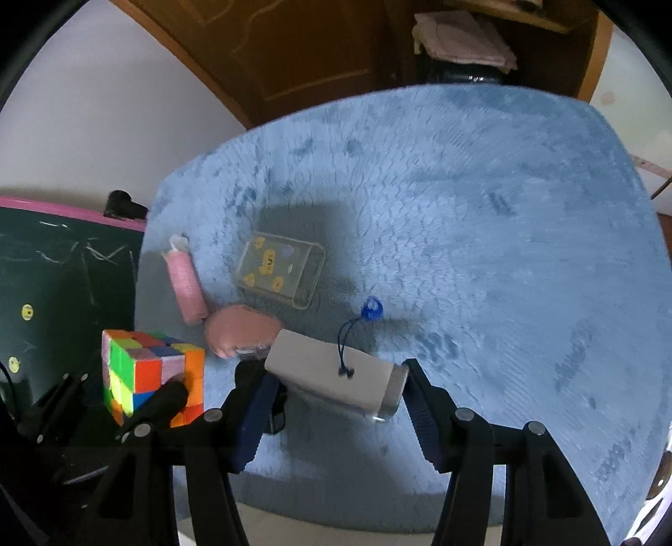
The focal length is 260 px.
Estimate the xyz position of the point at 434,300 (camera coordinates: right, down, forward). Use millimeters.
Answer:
(64, 2, 168)

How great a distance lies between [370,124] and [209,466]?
0.268 metres

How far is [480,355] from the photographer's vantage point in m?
0.152

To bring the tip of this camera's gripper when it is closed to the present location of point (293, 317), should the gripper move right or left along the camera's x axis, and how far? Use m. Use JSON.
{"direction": "left", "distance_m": 0.037}

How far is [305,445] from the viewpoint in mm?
178

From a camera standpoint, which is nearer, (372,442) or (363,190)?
(372,442)

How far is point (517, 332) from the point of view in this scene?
14.6 centimetres

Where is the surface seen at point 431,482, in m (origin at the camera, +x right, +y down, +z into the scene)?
(0.066, 0.135, 0.145)

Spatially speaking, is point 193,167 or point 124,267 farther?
point 124,267

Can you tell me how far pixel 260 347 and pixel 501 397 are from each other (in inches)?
6.99

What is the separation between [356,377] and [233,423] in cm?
4.8

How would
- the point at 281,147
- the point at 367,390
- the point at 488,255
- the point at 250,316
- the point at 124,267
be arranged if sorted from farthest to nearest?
the point at 124,267 > the point at 281,147 > the point at 250,316 > the point at 488,255 > the point at 367,390

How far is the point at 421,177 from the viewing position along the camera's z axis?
0.183 m

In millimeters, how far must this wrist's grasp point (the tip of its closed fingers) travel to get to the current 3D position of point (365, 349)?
51

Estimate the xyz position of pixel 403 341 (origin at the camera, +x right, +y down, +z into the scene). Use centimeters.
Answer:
(4.3, 3.0, 17.0)

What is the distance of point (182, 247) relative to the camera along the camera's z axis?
0.788 feet

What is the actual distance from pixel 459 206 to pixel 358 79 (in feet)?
3.684

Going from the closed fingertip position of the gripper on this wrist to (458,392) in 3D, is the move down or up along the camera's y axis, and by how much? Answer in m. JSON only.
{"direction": "down", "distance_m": 0.028}

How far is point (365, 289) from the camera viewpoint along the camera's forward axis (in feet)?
0.603

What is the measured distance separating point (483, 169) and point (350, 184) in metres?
0.113

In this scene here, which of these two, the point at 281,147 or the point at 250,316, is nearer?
the point at 250,316

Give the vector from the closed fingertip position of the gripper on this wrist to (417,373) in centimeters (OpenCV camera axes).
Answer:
(3.0, -0.5, -3.0)

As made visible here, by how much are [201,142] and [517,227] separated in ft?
3.740

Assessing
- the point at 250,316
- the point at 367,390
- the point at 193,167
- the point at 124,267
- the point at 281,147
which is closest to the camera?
the point at 367,390

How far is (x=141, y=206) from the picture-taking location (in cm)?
37.6

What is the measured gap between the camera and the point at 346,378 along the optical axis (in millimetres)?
95

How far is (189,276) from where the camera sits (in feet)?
0.729
